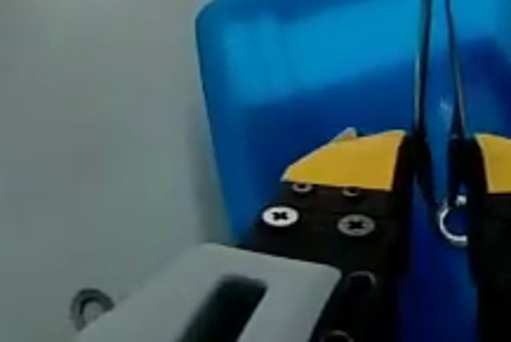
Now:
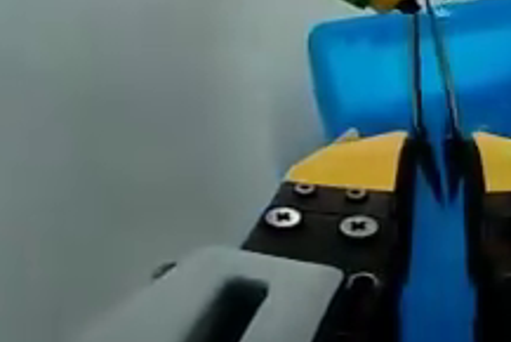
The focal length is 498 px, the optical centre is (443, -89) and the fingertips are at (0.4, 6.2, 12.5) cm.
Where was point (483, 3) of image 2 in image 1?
out of view
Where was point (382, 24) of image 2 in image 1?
out of view
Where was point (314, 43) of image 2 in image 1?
[204, 22]
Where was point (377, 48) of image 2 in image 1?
[286, 23]
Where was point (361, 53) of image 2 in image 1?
[264, 29]
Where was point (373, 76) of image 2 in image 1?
[287, 57]
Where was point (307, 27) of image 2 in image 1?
[199, 6]
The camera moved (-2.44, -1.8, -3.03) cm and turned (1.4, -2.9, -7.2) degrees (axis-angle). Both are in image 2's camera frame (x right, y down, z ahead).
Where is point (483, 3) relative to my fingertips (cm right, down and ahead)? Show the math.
Same point in image 1: out of view, so can't triangulate
Depth ~ 20.9 cm
Right of the camera = (x - centre x) * depth / focal length = (483 - 443) * 20.9 / 498 = 1.7 cm
Down from the camera = (y - centre y) * depth / focal length = (3 - (-89)) * 20.9 / 498 = 3.9 cm
From the fingertips = (right, down, depth) - fingertips = (1.7, 3.9, 20.9) - (0.4, 6.2, 12.5) = (1.3, -2.3, 8.4) cm
Between the fingers? no
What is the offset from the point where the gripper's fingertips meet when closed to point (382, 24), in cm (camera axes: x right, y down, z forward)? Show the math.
Same point in image 1: out of view, so can't triangulate
Depth ~ 19.2 cm
Right of the camera = (x - centre x) * depth / focal length = (382 - 443) * 19.2 / 498 = -2.4 cm
Down from the camera = (y - centre y) * depth / focal length = (24 - (-89)) * 19.2 / 498 = 4.4 cm
From the fingertips = (right, down, depth) - fingertips = (-2.4, 4.4, 19.2) - (0.4, 6.2, 12.5) = (-2.8, -1.8, 6.7) cm
Between the fingers? no
